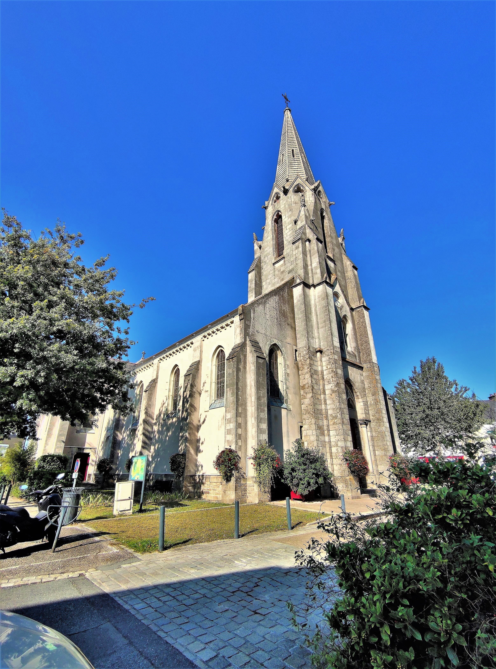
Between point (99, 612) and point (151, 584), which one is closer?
point (99, 612)

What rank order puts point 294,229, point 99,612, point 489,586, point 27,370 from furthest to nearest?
point 294,229 → point 27,370 → point 99,612 → point 489,586

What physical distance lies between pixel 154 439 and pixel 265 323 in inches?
491

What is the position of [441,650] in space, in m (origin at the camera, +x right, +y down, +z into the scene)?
(1.15, 1.89, 1.84)

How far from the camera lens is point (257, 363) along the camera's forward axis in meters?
16.3

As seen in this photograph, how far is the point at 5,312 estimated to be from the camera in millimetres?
11367

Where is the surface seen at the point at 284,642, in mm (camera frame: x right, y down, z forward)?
(396, 3376, 3373)

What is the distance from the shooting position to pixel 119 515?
11281 mm

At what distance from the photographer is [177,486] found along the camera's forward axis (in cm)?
1830

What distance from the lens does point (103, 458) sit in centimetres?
2941

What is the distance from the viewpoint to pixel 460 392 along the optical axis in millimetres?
30016

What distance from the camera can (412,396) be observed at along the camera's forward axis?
105ft

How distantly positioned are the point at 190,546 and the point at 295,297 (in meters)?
16.6

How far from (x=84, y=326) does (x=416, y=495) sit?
13.0 meters

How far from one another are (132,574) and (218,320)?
51.1ft

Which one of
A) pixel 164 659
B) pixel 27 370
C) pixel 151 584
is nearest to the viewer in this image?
pixel 164 659

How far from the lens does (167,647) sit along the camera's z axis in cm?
327

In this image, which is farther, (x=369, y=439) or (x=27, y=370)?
(x=369, y=439)

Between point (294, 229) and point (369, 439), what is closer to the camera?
point (369, 439)

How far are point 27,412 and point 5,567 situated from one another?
851 centimetres

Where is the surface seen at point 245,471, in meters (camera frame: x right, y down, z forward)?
(-0.11, 6.50, 14.62)

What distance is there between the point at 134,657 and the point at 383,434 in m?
20.9

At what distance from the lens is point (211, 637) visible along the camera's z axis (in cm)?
348
